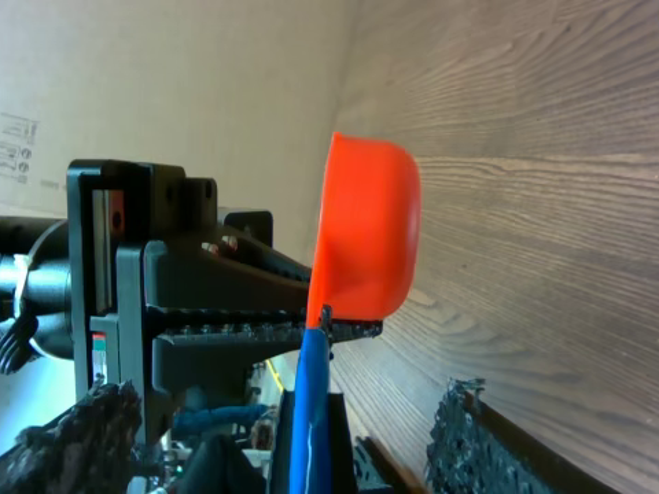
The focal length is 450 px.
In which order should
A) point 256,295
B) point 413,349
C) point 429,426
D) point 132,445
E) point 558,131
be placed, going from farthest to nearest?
point 413,349 → point 429,426 → point 558,131 → point 256,295 → point 132,445

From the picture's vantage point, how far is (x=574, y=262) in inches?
14.29

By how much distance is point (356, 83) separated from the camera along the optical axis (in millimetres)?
830

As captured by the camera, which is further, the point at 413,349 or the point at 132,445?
the point at 413,349

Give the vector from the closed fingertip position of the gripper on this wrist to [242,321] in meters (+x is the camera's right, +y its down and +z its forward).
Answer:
(-0.021, -0.010, 0.052)

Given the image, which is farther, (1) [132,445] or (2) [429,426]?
(2) [429,426]

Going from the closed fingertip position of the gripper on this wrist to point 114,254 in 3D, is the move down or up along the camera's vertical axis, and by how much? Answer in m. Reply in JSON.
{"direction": "up", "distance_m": 0.032}

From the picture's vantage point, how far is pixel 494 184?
1.500 feet

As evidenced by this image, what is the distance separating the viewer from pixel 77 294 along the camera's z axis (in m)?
0.136

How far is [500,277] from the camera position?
0.429 m

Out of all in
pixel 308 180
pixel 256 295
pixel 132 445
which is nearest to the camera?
pixel 132 445

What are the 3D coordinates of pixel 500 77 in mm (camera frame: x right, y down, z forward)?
(176, -176, 476)

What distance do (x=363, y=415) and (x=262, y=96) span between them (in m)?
0.586

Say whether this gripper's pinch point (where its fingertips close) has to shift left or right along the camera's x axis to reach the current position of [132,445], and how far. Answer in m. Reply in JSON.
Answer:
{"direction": "left", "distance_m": 0.032}

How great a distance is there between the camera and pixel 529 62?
17.40 inches

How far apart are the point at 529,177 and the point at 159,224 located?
1.182 feet

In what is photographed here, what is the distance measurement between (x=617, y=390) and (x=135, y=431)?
33.1 cm

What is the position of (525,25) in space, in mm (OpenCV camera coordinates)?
(193, -220, 456)

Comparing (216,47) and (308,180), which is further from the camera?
(308,180)

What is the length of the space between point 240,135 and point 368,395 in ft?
1.709

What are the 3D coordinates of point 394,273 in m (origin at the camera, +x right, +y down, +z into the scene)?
(0.019, 0.008, 0.133)

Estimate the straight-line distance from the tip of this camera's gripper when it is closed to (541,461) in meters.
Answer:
0.048

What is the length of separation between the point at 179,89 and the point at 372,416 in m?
0.619

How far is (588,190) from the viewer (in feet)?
1.190

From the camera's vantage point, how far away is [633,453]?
11.86 inches

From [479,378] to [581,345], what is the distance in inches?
4.28

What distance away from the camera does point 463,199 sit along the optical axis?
1.631 feet
